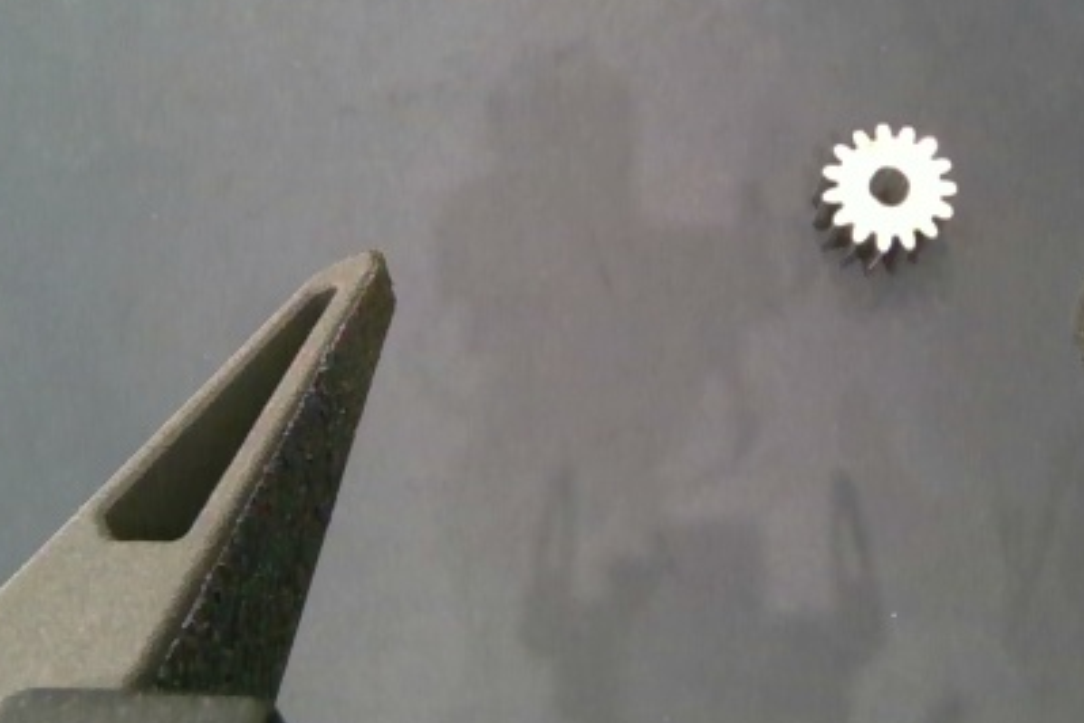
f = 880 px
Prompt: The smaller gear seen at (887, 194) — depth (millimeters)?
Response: 349 millimeters.

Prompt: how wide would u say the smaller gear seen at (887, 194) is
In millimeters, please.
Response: About 45 millimeters, judging by the image.

